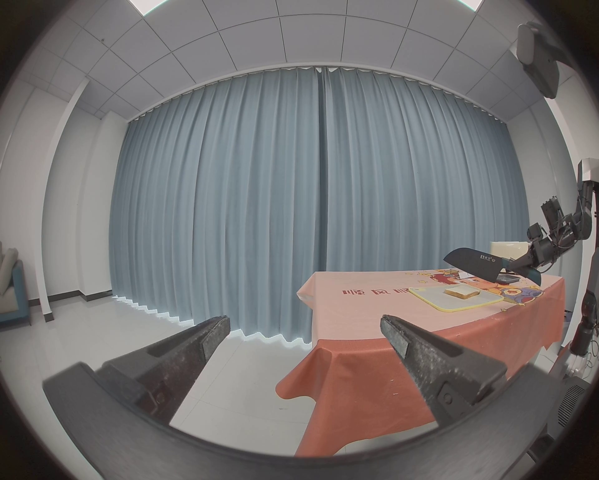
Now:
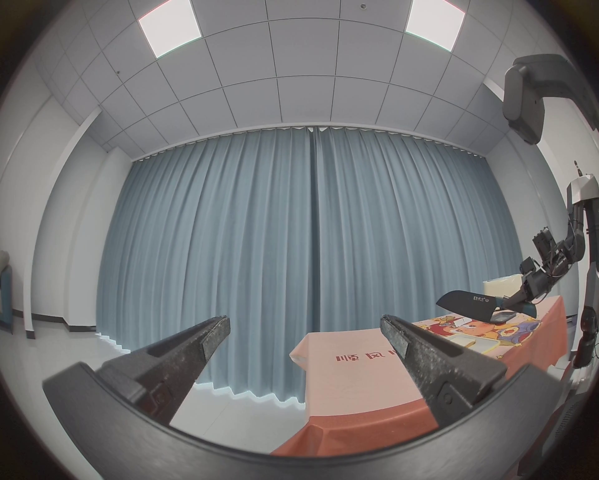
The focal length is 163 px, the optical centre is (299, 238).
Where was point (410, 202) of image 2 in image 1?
[424, 152]
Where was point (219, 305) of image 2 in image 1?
[228, 251]
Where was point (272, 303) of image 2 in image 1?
[279, 247]
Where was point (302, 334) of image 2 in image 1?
[309, 275]
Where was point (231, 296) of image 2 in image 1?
[240, 242]
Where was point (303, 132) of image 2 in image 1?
[310, 73]
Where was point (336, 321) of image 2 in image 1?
[342, 265]
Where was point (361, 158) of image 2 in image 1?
[374, 102]
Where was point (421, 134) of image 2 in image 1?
[440, 85]
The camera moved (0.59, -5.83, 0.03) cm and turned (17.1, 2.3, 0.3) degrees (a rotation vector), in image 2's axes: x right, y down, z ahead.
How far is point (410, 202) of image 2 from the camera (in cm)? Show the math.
Same point in image 1: (424, 152)
Lens distortion: too large to triangulate
Depth by eye: about 144.4 cm
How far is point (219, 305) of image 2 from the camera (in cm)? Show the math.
Same point in image 1: (228, 251)
Lens distortion: too large to triangulate
Depth by eye: about 123.6 cm
